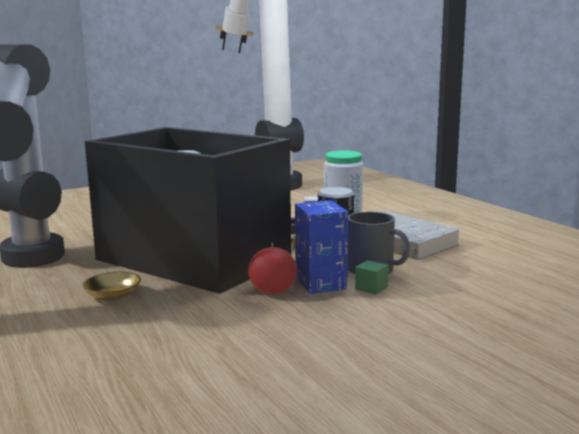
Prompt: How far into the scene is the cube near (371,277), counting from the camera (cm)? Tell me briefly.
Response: 107.6 centimeters, roughly.

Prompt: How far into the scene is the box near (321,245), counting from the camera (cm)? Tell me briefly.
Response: 106.7 centimeters, roughly.

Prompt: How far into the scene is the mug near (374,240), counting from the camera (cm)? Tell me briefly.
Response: 113.9 centimeters, roughly.

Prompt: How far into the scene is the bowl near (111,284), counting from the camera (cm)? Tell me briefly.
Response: 111.2 centimeters, roughly.

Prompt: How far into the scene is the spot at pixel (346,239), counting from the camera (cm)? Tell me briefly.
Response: 107.7 centimeters, roughly.

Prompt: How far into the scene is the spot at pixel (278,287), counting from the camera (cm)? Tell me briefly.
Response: 105.6 centimeters, roughly.

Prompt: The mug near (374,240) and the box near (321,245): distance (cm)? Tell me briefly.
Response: Somewhere around 11.5 centimeters.

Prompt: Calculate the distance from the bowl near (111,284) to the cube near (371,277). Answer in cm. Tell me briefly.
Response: Just about 42.1 centimeters.

